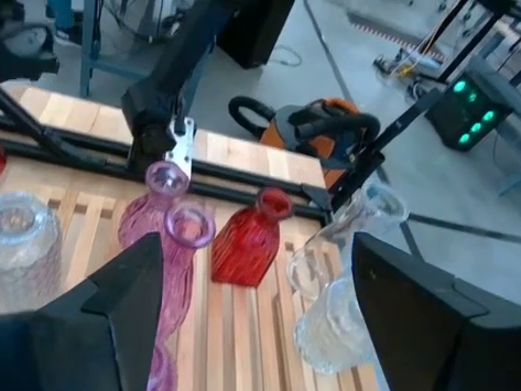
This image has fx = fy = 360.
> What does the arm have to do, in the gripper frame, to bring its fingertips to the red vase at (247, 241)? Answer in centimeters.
Right 1.3 cm, down 10.2 cm, forward 20.3 cm.
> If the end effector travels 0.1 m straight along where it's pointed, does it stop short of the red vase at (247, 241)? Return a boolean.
True
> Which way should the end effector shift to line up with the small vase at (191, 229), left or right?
Left.
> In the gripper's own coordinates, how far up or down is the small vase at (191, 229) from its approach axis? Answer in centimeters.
Down 4.6 cm.
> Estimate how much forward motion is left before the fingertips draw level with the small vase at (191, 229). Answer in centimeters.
Roughly 11.3 cm.
